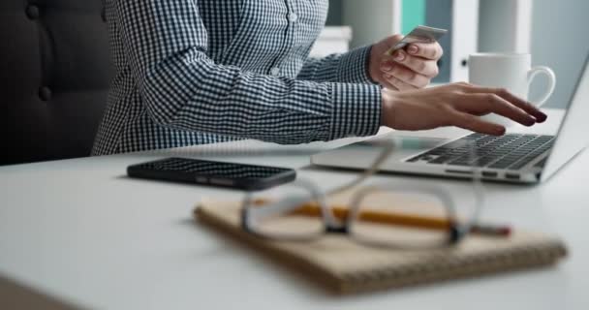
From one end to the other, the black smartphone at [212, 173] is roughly 5.4 in.
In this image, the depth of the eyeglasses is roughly 25.4 in.
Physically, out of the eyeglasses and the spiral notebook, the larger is the spiral notebook.
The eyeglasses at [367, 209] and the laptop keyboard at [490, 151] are 12.9 in apart.
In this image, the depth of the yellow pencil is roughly 24.9 in.
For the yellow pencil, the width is 0.3 in.
